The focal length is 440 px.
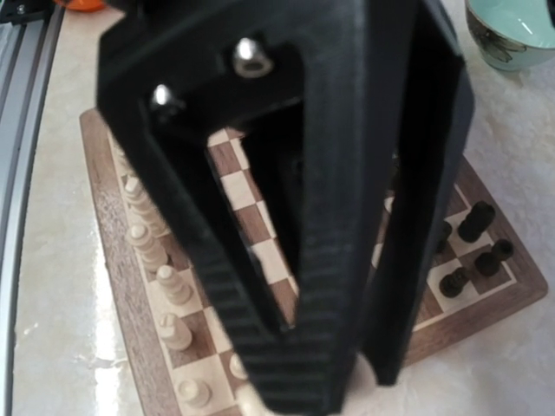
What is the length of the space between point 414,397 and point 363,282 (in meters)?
0.248

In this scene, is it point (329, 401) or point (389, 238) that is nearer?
point (329, 401)

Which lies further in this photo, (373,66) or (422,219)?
(422,219)

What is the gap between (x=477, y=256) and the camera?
298mm

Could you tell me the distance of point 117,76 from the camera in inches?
3.33

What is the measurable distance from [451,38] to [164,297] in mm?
242

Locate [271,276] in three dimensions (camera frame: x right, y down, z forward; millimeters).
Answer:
(-1, 46, 291)

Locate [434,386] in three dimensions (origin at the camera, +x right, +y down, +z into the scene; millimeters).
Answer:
(110, 121, 278)

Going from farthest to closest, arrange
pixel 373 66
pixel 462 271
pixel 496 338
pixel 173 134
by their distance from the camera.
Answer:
pixel 496 338, pixel 462 271, pixel 173 134, pixel 373 66

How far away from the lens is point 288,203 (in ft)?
0.397

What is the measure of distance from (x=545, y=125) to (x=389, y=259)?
38.8 centimetres

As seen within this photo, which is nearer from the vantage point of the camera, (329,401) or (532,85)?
(329,401)

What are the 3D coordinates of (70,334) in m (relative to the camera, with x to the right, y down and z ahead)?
(-0.146, 0.091, 0.296)

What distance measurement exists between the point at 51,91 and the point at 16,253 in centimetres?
17.8

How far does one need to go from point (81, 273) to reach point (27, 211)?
0.083m

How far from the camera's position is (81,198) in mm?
351

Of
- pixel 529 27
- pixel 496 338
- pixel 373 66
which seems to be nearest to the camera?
pixel 373 66

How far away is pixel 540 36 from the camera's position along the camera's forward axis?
402mm

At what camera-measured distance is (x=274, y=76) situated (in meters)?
0.074

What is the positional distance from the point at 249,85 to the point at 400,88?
0.026 meters

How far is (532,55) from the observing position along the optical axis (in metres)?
0.369

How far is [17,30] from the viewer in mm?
465

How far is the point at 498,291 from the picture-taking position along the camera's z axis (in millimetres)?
285
